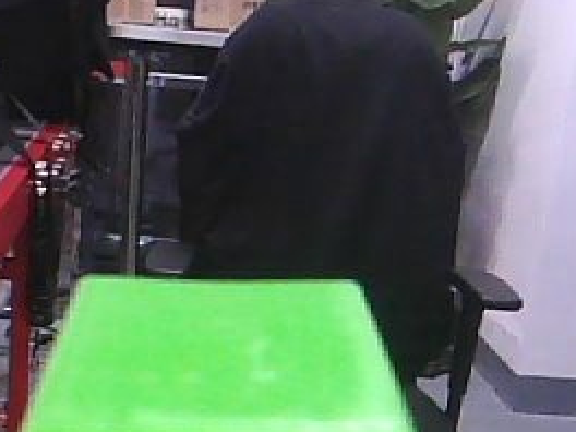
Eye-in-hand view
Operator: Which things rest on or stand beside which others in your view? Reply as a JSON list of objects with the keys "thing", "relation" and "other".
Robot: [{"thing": "brown boxes", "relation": "on", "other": "shelf"}, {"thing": "plant", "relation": "next to", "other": "pale wall"}]
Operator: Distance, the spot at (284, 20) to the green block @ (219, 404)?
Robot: About 1.99 m.
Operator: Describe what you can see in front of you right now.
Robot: A bright green, block-like object fills the lower part of the view, and behind it is an office chair with a large dark cloth or garment over its back. On the left there is a red frame with metal parts, and a shelf with brown boxes stands in the background. A leafy plant and a pale wall are on the right.
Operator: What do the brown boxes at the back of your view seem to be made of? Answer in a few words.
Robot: Cardboard
